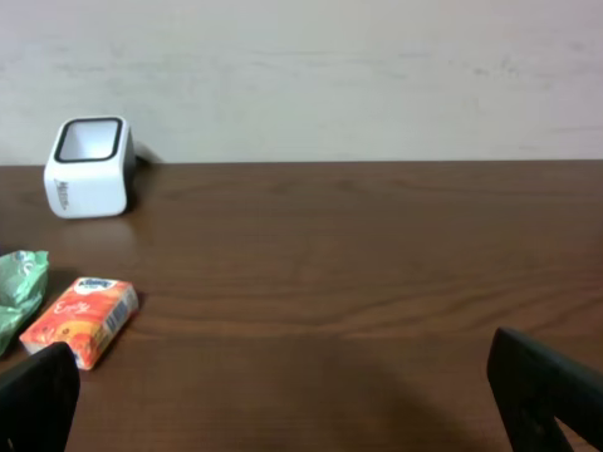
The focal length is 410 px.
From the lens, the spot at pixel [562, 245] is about 443 mm away.
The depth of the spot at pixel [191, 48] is 530 mm.
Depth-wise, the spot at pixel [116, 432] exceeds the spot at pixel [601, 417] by 181 mm.
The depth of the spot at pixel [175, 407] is 265 mm.
